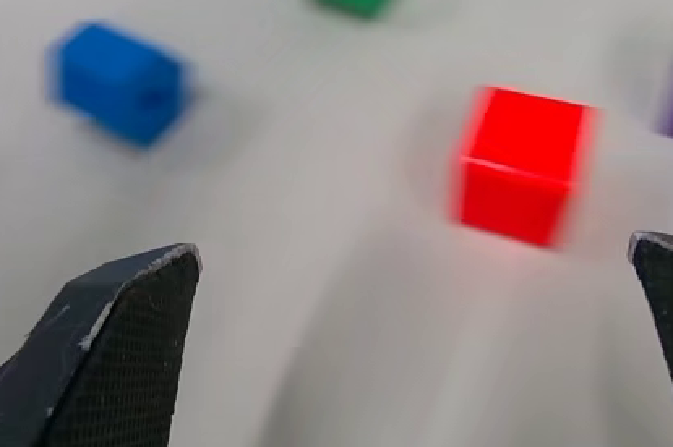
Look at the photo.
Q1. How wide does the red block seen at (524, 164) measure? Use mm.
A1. 28 mm

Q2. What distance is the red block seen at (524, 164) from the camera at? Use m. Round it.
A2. 0.16 m

